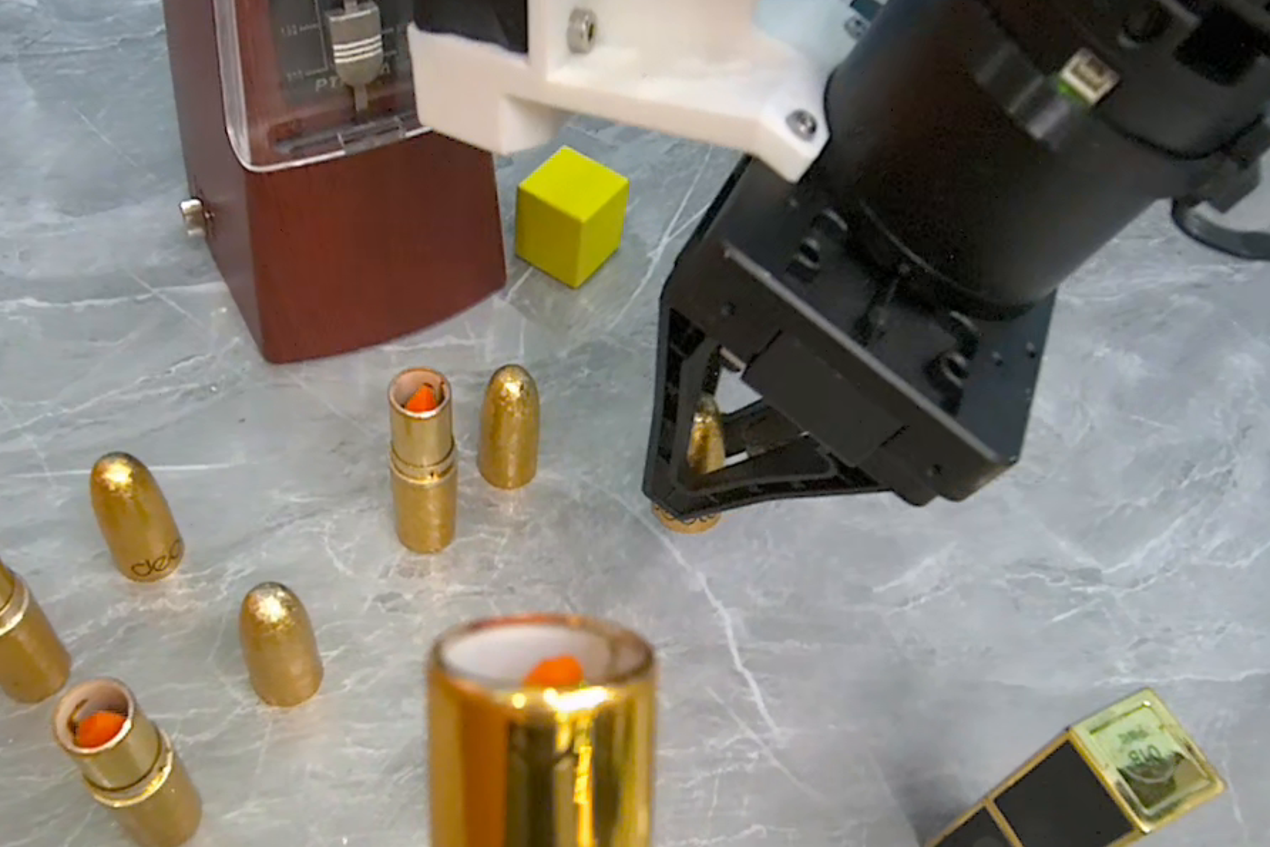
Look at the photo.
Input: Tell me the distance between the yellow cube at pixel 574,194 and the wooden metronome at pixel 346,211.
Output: Roughly 8.6 cm.
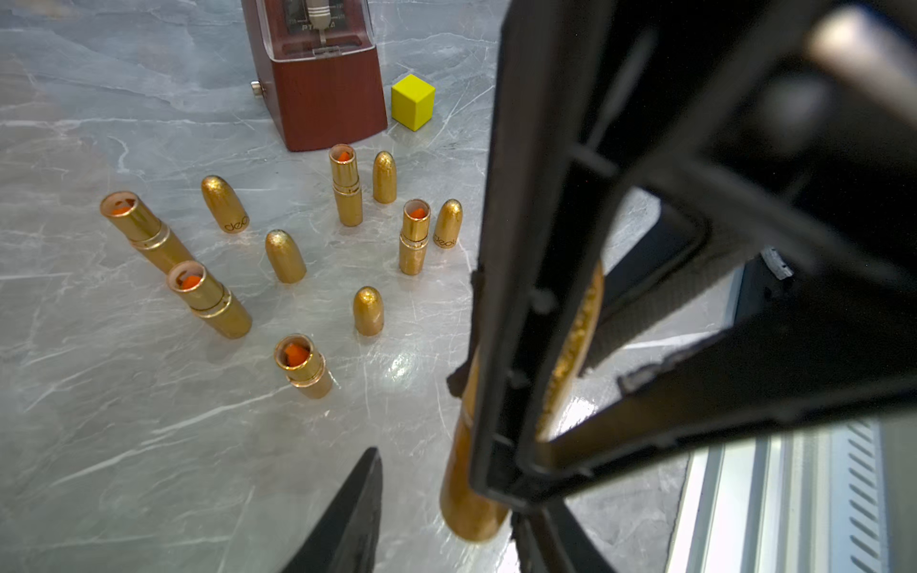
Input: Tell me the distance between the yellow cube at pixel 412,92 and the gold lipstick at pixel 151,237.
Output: Roughly 22.1 cm.
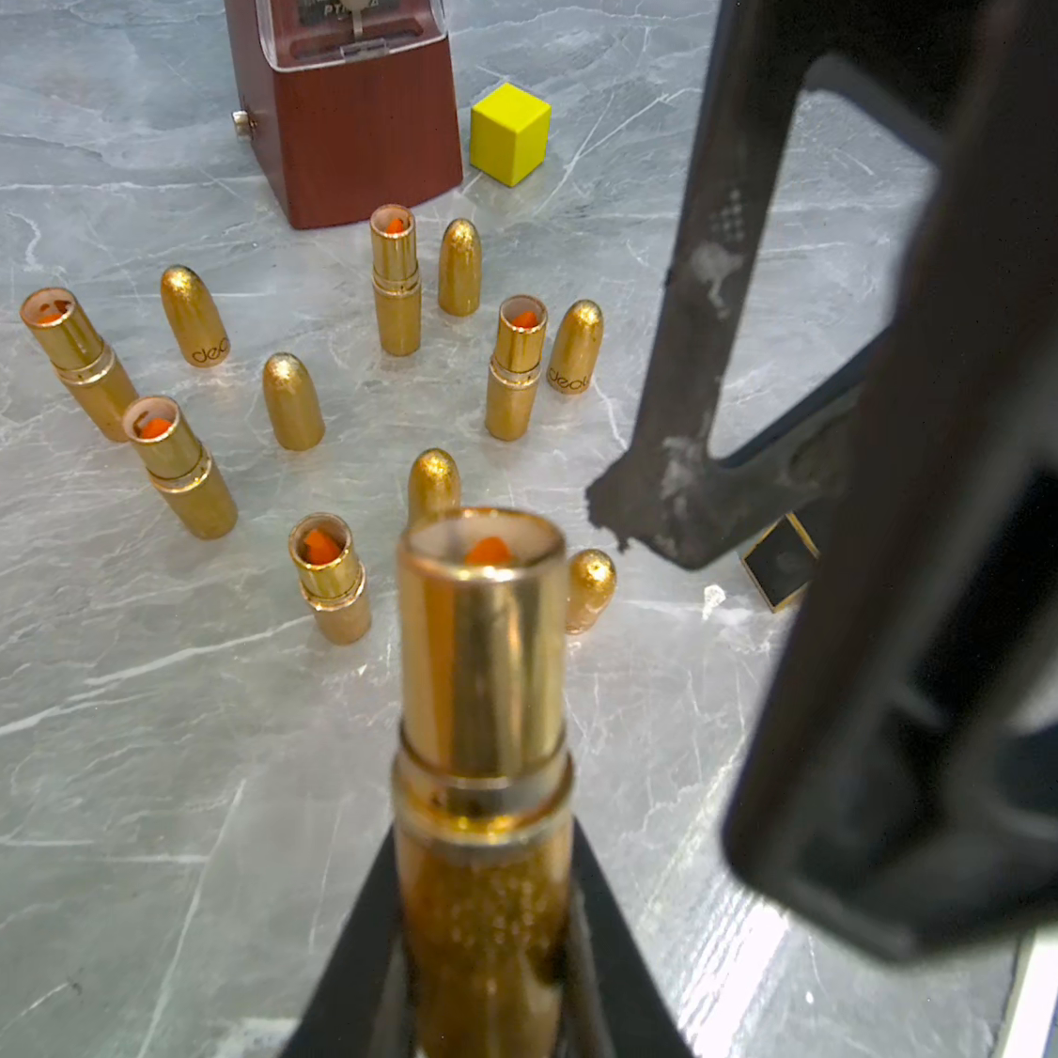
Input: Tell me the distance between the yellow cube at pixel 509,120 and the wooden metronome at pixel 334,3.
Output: Roughly 9.3 cm.
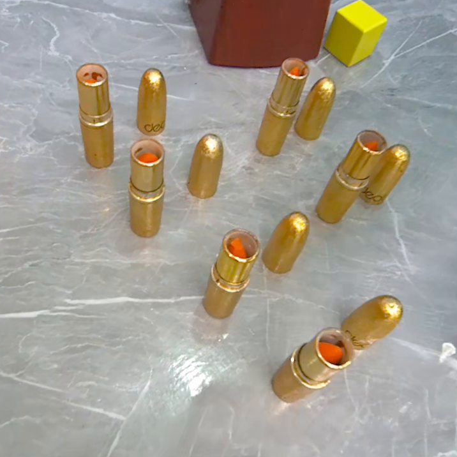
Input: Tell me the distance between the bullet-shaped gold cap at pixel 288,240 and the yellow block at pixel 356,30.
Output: Roughly 19.7 cm.
